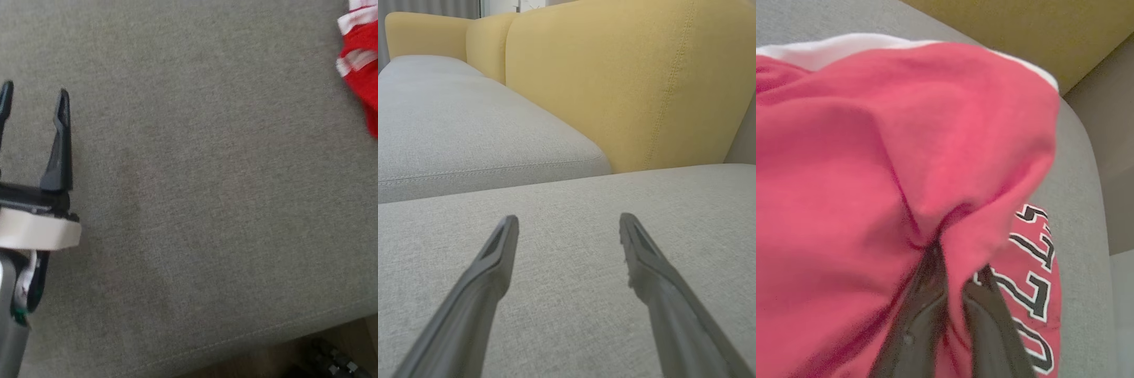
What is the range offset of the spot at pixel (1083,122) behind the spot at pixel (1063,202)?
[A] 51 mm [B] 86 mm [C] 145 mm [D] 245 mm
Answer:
[C]
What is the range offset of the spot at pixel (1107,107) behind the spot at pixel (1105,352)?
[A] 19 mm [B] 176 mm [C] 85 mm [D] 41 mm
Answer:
[B]
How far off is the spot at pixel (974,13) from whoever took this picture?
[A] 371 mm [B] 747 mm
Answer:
[A]
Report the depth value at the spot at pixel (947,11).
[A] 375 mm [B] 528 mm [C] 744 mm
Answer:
[A]
